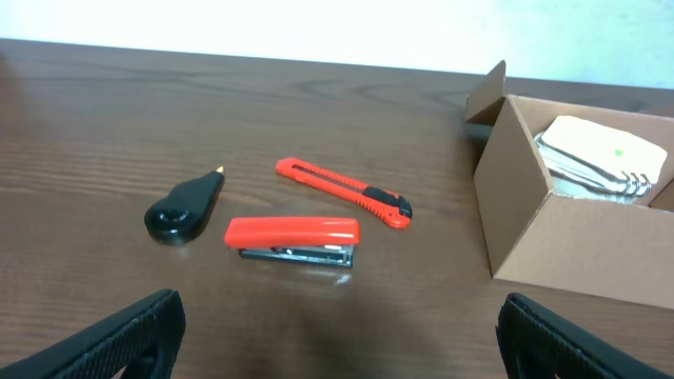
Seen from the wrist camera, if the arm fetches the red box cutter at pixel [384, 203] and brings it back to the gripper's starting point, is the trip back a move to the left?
yes

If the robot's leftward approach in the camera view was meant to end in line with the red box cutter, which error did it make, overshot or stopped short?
overshot

